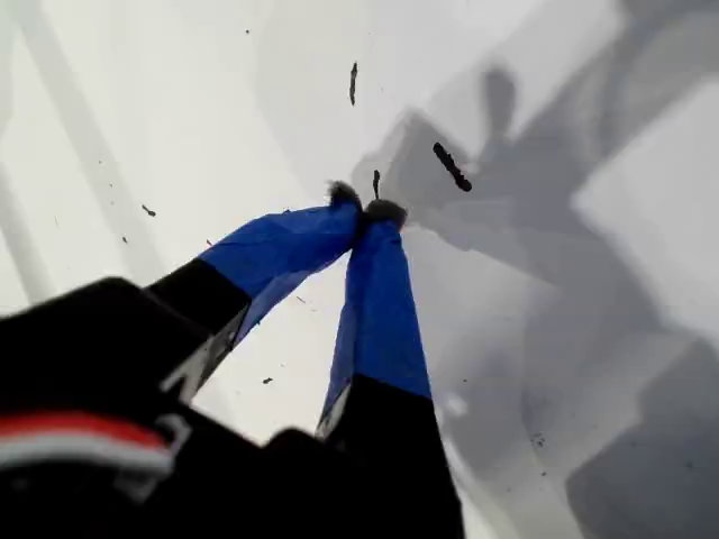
[request] From where this photo was taken, how far away is point (640, 213)?
[reply] 12.2 centimetres
[request] Estimate how far from the lens point (610, 259) is.
[reply] 12.9 centimetres
[request] camera to point (607, 218) distance pls
[reply] 12.7 centimetres
[request] Distance, point (607, 218) to point (640, 213)?
[reply] 0.7 centimetres
